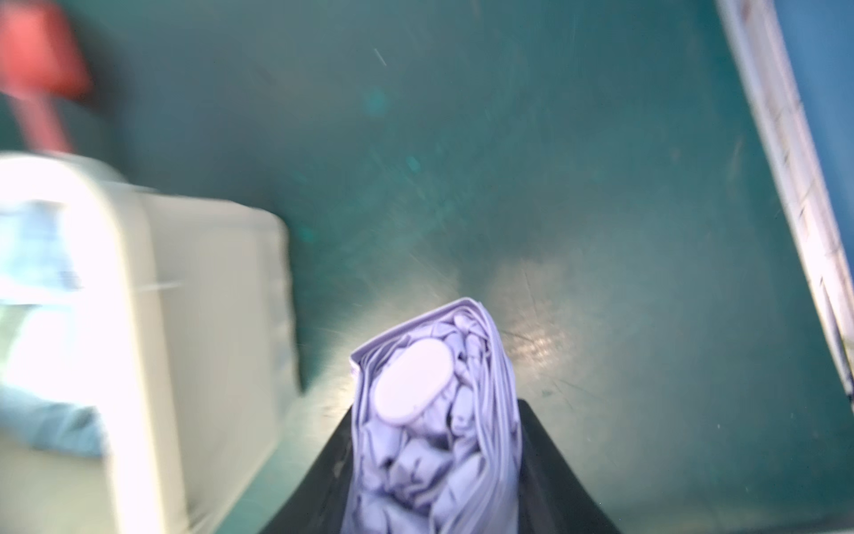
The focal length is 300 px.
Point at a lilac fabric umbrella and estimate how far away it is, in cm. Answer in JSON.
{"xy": [434, 468], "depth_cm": 6.7}
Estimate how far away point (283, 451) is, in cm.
28.4
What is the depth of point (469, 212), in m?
0.233
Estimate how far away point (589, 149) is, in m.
0.215
